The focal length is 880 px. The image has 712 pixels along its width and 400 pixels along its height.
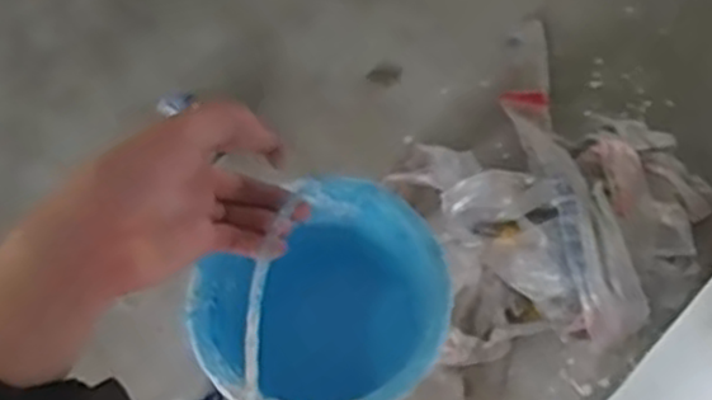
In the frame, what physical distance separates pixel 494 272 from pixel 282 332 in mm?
880

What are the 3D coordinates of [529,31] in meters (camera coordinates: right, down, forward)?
(0.378, -0.366, 1.922)

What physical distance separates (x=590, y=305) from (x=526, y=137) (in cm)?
36.0

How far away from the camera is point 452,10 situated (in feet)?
6.714

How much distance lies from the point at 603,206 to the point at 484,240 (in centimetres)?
21.2

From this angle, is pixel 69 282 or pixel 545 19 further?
pixel 545 19

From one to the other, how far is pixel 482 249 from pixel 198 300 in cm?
99.2

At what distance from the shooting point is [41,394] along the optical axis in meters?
0.433

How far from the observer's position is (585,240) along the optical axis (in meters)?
1.507

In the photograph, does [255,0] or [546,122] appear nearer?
[546,122]

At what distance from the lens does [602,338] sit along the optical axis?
1604 mm

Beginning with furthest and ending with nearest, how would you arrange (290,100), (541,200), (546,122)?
(290,100) → (546,122) → (541,200)

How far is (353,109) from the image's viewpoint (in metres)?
2.001

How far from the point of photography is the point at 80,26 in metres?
2.071

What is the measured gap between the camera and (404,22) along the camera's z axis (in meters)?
2.051

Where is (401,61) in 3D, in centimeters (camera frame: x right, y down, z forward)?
(10.4, -31.4, 200.6)

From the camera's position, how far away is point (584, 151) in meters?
1.574

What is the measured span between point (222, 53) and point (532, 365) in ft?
3.320

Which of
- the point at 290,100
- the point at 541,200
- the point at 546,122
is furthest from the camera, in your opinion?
the point at 290,100

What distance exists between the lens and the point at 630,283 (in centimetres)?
155.6

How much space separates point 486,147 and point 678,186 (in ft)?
1.315

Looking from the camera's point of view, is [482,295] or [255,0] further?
[255,0]

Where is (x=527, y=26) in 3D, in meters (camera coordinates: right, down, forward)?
(0.372, -0.378, 1.923)
